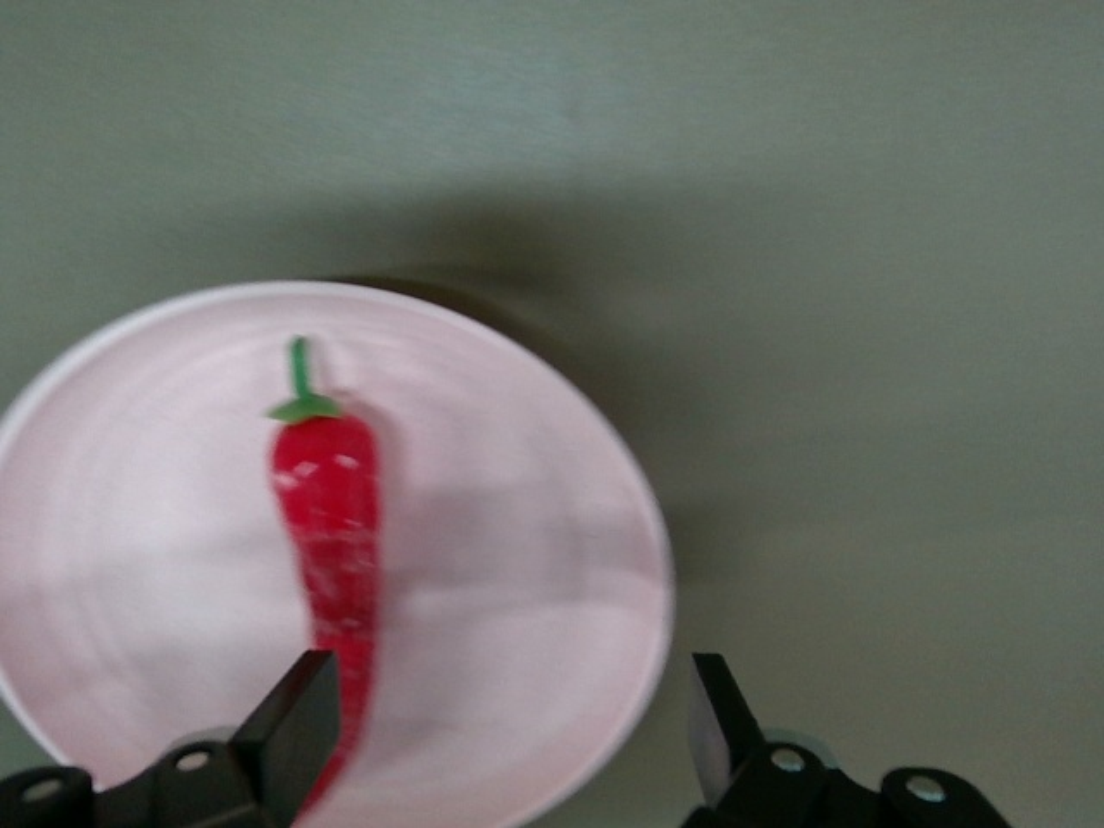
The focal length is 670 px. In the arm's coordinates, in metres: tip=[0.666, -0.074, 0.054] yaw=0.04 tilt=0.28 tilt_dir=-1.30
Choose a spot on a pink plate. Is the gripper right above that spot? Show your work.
Pink plate: pixel (552, 516)
Spot straight below the gripper: (513, 564)
Gap right in the image ≈ 0.012 m
Gap up in the image ≈ 0.018 m
Image right, in the arm's axes = (cos(yaw), sin(yaw)) = (cos(0.04), sin(0.04)) = (0.999, 0.040)
Image up, in the arm's axes = (-sin(yaw), cos(yaw)) = (-0.040, 0.999)
Move = gap right × image right + gap up × image up = 0.012 × (0.999, 0.040) + 0.018 × (-0.040, 0.999) = (0.011, 0.018) m
Target = tip + move = (0.666, -0.074) + (0.011, 0.018) = (0.677, -0.056) m
Distance to move = √(0.011² + 0.018²) = 0.021 m
Lined up (within 0.02 m)? 0.021 ≥ 0.02, so no
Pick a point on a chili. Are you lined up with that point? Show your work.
Chili: pixel (328, 551)
Spot straight below the gripper: (513, 564)
Gap right in the image ≈ -0.052 m
Gap up in the image ≈ 0.015 m
Image right, in the arm's axes = (cos(yaw), sin(yaw)) = (cos(0.04), sin(0.04)) = (0.999, 0.040)
Image up, in the arm's axes = (-sin(yaw), cos(yaw)) = (-0.040, 0.999)
Move = gap right × image right + gap up × image up = -0.052 × (0.999, 0.040) + 0.015 × (-0.040, 0.999) = (-0.053, 0.013) m
Target = tip + move = (0.666, -0.074) + (-0.053, 0.013) = (0.613, -0.061) m
Distance to move = √((-0.053)² + 0.013²) = 0.055 m
Lined up (within 0.02 m)? 0.055 ≥ 0.02, so no
